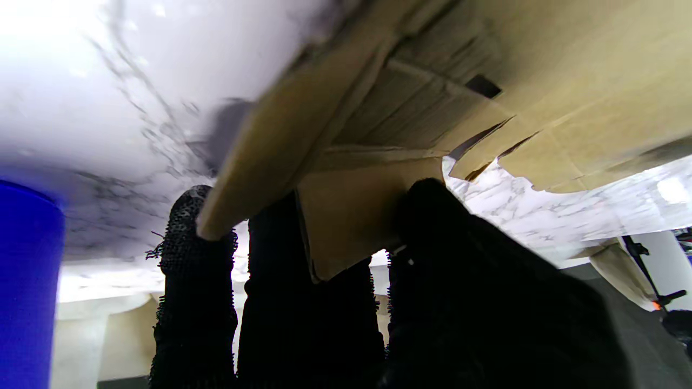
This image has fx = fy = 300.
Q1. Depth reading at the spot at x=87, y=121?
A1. Roughly 0.095 m.

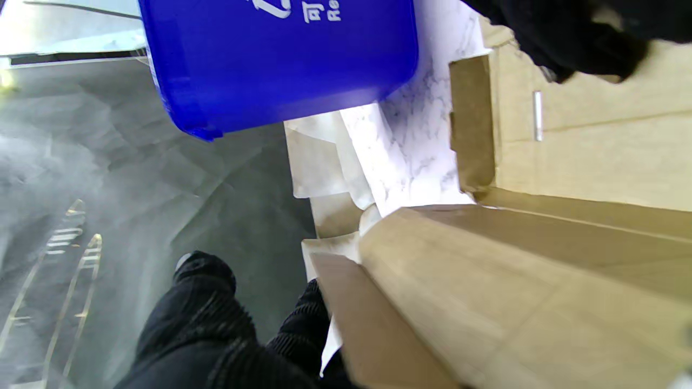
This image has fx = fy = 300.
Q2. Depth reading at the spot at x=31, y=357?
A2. Roughly 0.537 m.

